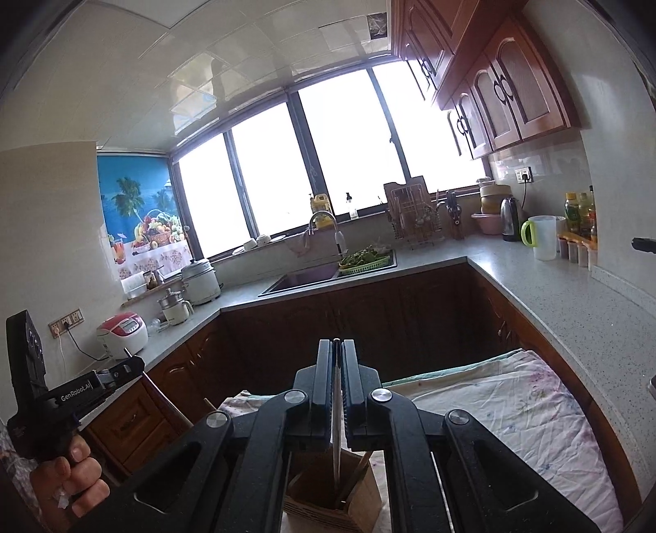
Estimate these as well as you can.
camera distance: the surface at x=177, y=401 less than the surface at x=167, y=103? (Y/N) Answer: Y.
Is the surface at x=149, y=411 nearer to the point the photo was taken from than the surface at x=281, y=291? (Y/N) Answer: Y.
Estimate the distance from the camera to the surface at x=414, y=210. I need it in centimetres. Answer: 140.0 centimetres or so.
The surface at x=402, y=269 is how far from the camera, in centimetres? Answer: That's 115.7 centimetres.
